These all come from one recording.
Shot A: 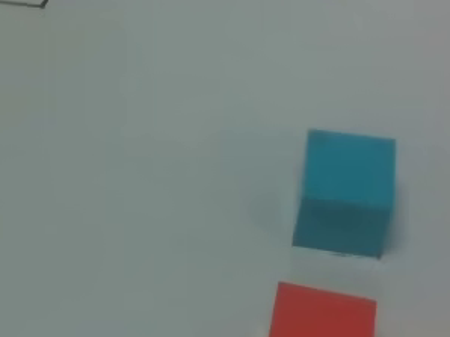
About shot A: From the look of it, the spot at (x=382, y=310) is 41.4 cm from the camera.
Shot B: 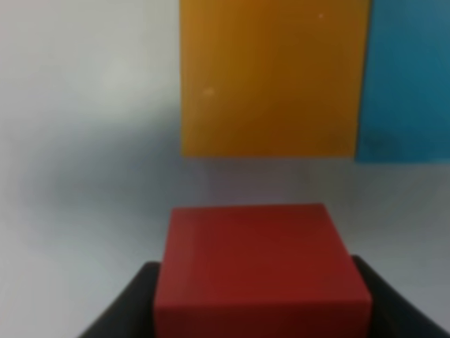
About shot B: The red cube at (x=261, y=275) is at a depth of 10.1 cm.
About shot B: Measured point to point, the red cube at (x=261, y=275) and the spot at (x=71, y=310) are 4.5 cm apart.
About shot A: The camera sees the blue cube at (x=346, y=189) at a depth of 41.2 cm.
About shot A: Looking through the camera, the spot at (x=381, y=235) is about 42.1 cm away.
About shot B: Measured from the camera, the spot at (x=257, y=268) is 10.4 cm away.
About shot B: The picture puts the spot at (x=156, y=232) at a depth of 15.0 cm.
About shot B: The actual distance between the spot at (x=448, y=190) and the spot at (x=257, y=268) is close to 7.4 cm.
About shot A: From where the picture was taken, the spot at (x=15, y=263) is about 41.5 cm away.
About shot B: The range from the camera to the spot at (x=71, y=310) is 11.2 cm.
